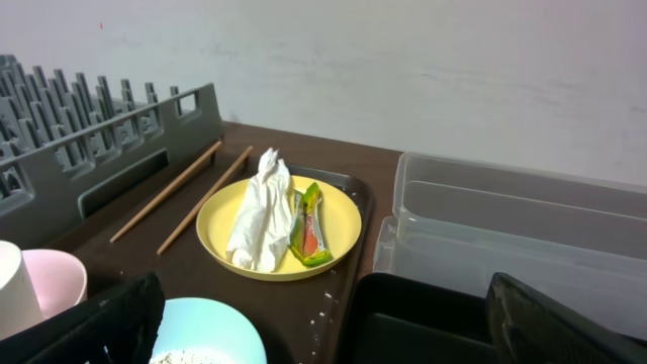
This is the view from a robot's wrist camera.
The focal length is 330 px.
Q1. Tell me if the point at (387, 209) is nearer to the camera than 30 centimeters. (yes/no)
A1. No.

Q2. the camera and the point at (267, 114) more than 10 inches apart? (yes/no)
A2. Yes.

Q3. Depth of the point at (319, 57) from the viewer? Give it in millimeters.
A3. I'd estimate 576 millimeters.

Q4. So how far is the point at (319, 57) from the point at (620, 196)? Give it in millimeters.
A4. ~456 millimeters

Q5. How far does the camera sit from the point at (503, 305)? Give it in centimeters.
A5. Roughly 8.7 centimeters from the viewpoint.

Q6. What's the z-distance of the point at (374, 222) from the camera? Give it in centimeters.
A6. 40.7 centimeters, roughly.

